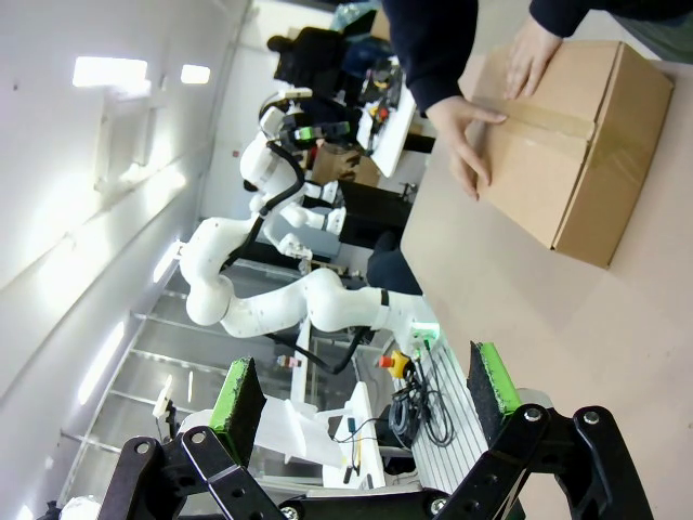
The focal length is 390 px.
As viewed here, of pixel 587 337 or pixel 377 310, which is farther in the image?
pixel 377 310

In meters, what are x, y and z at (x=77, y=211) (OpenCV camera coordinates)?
(-1.993, -0.419, 2.427)

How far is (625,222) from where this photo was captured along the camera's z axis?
388 mm

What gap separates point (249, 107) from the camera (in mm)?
5806

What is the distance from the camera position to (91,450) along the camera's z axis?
2773 mm

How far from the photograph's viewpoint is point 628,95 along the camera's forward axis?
1.057 ft

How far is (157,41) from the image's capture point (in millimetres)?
2937

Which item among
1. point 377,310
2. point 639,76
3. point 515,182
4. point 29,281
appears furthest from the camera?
point 29,281

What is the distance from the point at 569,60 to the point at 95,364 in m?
4.095

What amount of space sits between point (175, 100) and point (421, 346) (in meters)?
4.166

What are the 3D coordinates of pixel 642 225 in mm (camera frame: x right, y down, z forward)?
(343, -49, 366)

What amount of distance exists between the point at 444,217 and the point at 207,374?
3.932 meters

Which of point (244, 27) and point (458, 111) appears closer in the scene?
point (458, 111)

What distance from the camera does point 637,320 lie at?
0.353m

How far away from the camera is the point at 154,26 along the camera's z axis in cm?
275.6

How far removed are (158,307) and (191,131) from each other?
2384 mm

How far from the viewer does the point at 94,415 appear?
3094mm

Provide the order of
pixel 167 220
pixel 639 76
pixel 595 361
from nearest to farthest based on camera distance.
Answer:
pixel 639 76 < pixel 595 361 < pixel 167 220

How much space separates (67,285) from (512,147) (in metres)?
3.053

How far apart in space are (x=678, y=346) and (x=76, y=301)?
3.484 metres

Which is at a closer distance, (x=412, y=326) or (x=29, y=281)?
(x=412, y=326)

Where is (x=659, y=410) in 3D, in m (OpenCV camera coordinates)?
(0.317, 0.143, 0.291)

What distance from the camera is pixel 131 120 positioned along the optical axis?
297.9 centimetres
